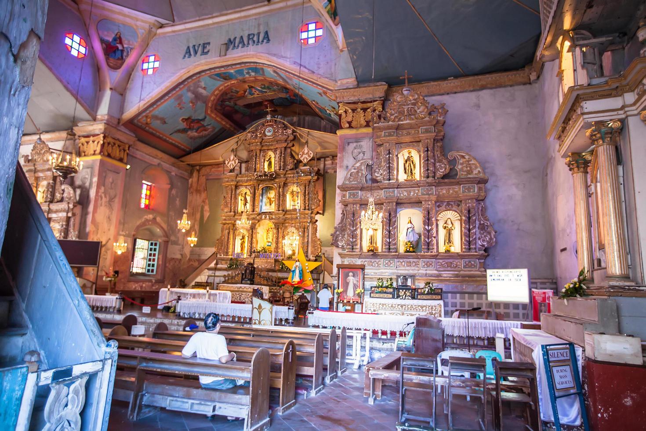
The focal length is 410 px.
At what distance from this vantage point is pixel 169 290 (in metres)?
13.0

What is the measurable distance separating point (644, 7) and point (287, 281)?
463 inches

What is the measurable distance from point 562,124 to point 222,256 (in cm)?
1497

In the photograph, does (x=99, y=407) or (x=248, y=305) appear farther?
(x=248, y=305)

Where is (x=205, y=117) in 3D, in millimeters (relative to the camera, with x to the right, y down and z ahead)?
(-5441, -4509, 18797)

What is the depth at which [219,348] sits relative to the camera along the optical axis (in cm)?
445

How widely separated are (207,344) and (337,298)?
728 centimetres

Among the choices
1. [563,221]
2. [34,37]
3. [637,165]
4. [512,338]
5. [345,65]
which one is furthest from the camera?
[345,65]

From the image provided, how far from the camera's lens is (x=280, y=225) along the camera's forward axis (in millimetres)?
18328

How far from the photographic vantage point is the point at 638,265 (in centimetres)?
491

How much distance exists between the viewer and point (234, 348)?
16.1 feet

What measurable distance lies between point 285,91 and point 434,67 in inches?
277

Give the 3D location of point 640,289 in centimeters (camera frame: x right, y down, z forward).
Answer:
(358, 84, 460)

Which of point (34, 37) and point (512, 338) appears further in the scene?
point (512, 338)

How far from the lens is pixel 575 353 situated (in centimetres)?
430

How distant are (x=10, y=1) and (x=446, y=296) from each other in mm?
11446

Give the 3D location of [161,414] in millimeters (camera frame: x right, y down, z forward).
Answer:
(-1842, 2268, 4648)

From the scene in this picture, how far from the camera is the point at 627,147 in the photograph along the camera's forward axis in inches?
207

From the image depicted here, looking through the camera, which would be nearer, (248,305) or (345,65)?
(248,305)

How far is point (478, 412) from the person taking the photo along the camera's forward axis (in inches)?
200

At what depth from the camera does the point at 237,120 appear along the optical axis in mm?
20844

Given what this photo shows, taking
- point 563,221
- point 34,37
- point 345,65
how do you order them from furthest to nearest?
1. point 345,65
2. point 563,221
3. point 34,37

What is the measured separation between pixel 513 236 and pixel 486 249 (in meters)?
0.85
